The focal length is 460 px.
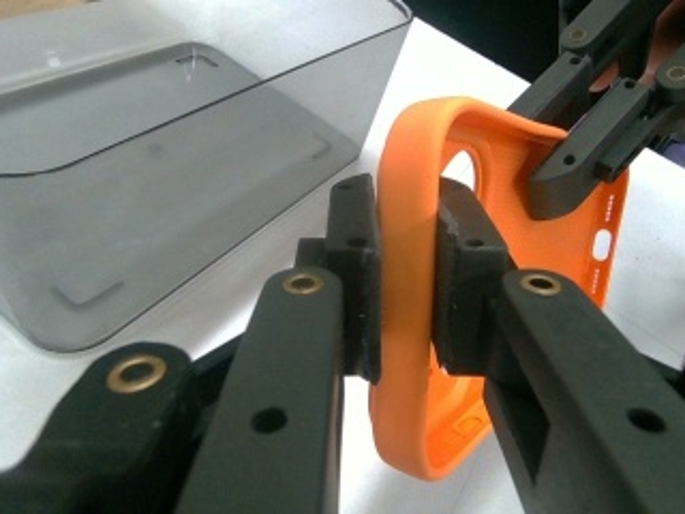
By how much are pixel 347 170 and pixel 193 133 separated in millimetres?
163

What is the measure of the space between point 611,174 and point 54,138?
27.2 centimetres

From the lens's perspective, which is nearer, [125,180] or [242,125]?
[125,180]

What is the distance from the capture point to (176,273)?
209mm

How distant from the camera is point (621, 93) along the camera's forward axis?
0.549 ft

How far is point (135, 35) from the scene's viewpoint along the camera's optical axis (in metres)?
0.338

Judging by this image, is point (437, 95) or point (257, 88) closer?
point (257, 88)

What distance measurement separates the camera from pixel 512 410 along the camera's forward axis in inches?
2.87

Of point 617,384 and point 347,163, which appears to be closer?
point 617,384

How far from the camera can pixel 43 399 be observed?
176 millimetres

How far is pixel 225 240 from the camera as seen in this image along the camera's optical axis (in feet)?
0.753

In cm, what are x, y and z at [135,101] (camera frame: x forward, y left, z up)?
(29.1, 12.8, 9.6)

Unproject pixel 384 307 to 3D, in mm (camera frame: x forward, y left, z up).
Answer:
(95, -9, -10)

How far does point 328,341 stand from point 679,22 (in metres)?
0.222

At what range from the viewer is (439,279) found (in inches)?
3.52

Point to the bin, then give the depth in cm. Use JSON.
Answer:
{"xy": [144, 161], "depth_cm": 14.3}

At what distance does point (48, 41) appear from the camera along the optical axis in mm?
306

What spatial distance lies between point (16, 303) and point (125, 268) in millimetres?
34
